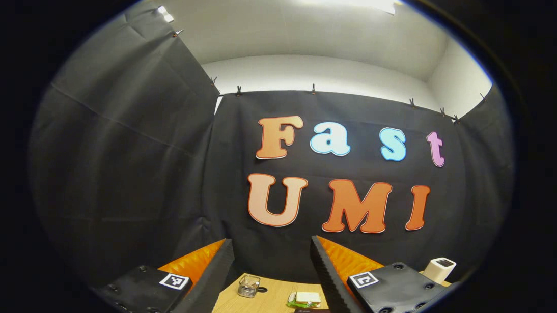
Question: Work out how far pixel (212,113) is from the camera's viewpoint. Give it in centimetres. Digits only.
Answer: 108.3

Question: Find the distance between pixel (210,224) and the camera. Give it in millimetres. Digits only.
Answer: 810

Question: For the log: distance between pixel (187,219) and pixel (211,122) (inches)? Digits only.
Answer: 29.7

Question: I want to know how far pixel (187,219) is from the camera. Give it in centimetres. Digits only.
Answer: 71.2

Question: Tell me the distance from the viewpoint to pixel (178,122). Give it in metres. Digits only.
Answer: 0.707

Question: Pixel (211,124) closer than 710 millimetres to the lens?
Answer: no

